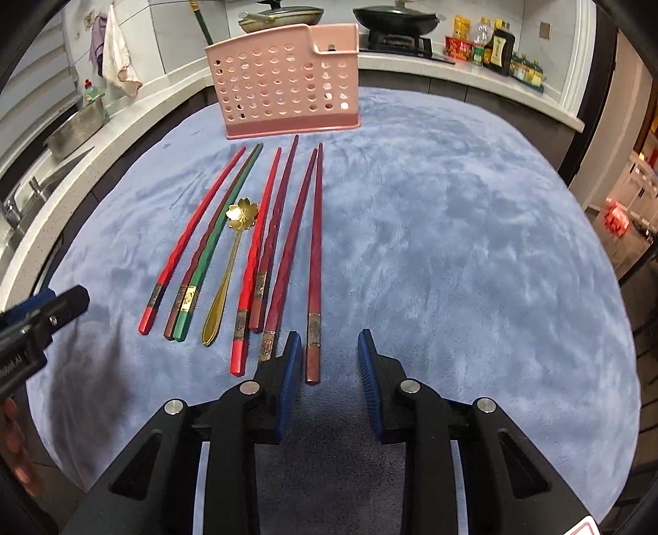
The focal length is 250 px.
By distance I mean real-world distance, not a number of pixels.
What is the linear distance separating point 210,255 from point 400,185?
16.8cm

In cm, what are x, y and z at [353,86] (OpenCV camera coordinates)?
(2.7, -22.3, 23.9)

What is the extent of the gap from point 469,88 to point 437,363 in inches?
31.52

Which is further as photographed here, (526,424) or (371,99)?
(371,99)

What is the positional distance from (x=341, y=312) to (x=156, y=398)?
0.132m

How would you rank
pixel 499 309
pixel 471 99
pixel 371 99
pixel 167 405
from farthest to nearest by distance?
pixel 471 99
pixel 371 99
pixel 499 309
pixel 167 405

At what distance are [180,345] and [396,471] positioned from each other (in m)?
0.146

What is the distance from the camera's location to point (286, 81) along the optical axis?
0.229 meters

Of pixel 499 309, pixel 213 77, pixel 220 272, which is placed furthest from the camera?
pixel 213 77

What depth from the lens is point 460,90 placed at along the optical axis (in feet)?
1.739

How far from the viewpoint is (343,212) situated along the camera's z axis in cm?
19.4

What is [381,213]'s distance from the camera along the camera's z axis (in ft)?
0.627

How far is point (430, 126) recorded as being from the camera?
0.910 ft

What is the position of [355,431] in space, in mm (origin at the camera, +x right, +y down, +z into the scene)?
(12, 77, 110)

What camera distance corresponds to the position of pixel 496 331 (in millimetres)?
132

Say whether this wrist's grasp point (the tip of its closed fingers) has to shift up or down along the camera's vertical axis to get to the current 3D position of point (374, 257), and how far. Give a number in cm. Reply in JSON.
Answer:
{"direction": "up", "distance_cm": 4.9}

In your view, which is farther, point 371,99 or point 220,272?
point 371,99

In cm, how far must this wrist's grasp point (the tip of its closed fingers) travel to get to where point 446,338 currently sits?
6.6

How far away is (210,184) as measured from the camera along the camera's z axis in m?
0.235

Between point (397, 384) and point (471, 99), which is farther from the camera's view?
point (471, 99)

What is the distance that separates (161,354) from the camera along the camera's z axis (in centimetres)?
13.5

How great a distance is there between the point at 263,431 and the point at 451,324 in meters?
0.119

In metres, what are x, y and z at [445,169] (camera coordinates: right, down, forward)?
(0.115, -0.107, 0.220)

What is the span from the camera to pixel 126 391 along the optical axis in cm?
11.9

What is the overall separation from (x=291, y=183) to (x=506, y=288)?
197 millimetres

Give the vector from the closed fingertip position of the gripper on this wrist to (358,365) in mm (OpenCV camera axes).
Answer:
(14, 11, 1)

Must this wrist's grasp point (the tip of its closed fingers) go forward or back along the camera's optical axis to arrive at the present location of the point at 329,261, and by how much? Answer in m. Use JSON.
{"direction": "forward", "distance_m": 0.040}
